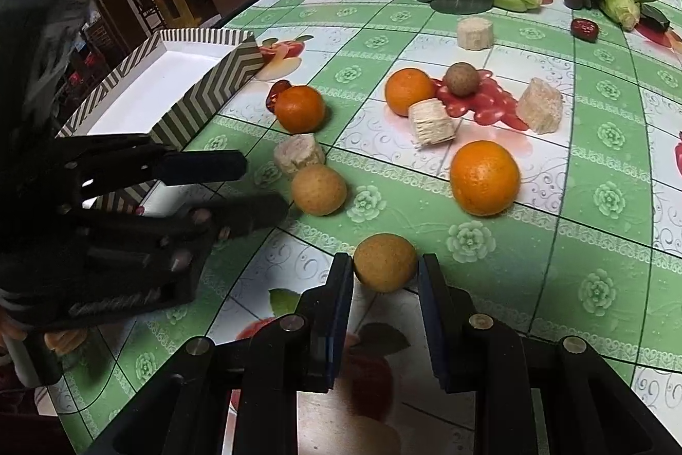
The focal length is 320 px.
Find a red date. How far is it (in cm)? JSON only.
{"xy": [584, 30], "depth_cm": 21.0}
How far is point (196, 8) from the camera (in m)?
1.59
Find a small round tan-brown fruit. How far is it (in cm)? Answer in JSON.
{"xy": [384, 257], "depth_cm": 11.3}
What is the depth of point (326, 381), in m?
0.06
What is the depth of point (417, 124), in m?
0.16
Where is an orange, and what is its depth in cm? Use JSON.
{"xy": [484, 176], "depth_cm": 12.8}
